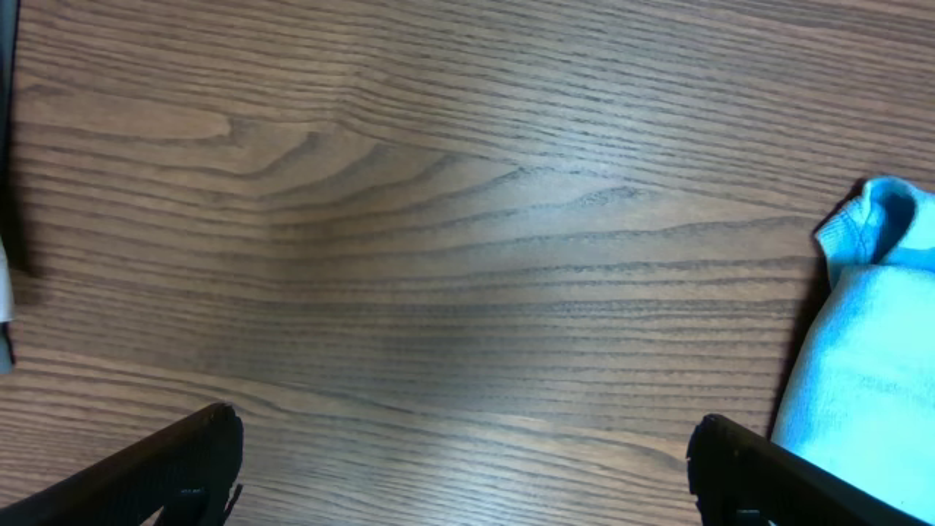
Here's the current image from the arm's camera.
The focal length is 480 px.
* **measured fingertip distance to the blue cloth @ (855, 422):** 21.6 centimeters.
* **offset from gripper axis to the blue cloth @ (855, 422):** 17.7 centimeters right, 8.7 centimeters down.
